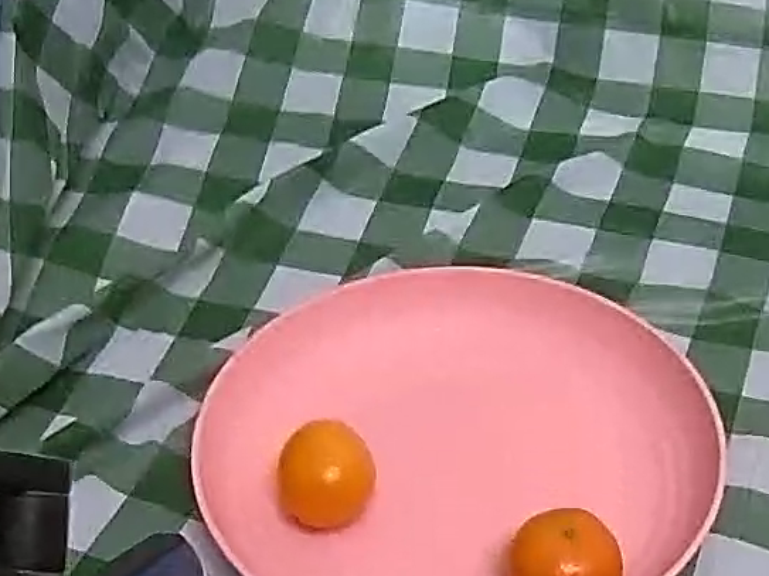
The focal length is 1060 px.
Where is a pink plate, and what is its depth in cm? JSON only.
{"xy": [460, 372], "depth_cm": 43.8}
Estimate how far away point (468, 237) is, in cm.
51.6
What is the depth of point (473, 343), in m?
0.451
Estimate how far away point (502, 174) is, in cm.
56.2
